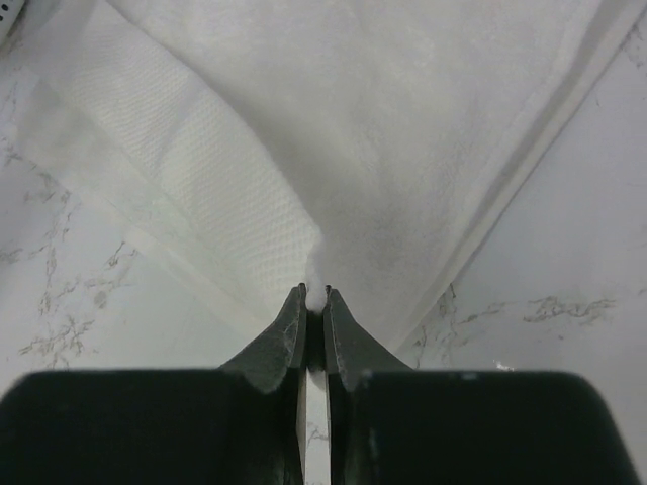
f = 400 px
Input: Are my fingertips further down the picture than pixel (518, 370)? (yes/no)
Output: no
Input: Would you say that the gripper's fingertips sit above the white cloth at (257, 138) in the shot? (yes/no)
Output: no
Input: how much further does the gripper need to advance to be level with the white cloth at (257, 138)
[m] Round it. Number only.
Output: 0.12
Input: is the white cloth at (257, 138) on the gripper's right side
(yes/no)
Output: no
